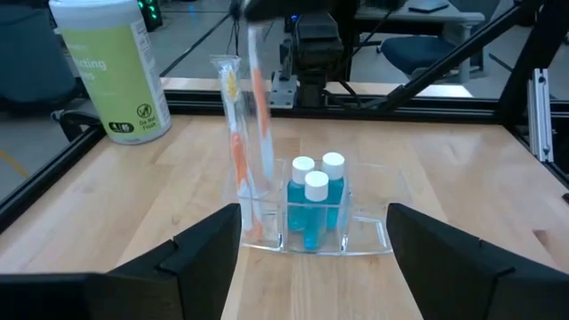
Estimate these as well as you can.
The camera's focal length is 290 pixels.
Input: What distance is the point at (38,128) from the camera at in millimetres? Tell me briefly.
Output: Roughly 2118 mm.
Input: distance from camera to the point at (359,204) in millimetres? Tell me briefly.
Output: The camera is 374 mm from the point at (359,204).
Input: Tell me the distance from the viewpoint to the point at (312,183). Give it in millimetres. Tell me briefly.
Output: Depth: 266 mm.
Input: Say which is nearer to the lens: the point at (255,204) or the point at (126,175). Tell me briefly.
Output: The point at (255,204).
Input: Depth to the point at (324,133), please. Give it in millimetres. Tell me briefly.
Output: I'd estimate 509 mm.
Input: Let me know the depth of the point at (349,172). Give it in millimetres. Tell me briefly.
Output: Roughly 424 mm from the viewpoint.
